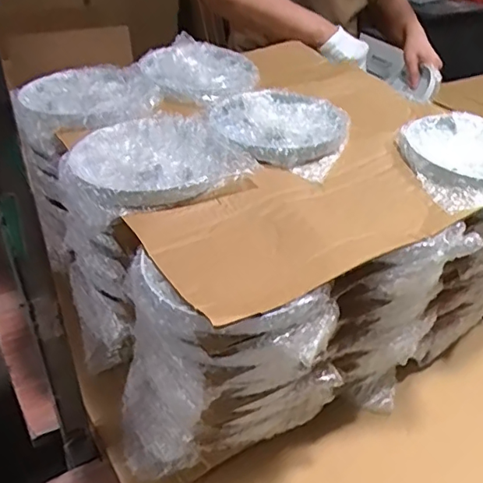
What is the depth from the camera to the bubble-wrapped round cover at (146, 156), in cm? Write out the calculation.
Edge pixels: (60, 182), (244, 151)
Physical size across the line of sight ≈ 16.9 cm
Apparent size = sqrt((244 - 60)^2 + (182 - 151)^2) = 187 px
Focal length ≈ 530 px
Distance = focal length * physical size / apparent size = 530 * 16.9 / 187 = 47.9 cm
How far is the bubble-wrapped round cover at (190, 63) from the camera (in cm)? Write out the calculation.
Edge pixels: (148, 51), (250, 90)
Physical size across the line of sight ≈ 12.9 cm
Apparent size = sqrt((250 - 148)^2 + (90 - 51)^2) = 109 px
Distance = focal length * physical size / apparent size = 530 * 12.9 / 109 = 62.7 cm
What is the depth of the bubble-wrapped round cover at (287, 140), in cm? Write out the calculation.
Edge pixels: (210, 109), (339, 156)
Physical size across the line of sight ≈ 14.0 cm
Apparent size = sqrt((339 - 210)^2 + (156 - 109)^2) = 137 px
Distance = focal length * physical size / apparent size = 530 * 14.0 / 137 = 54.2 cm
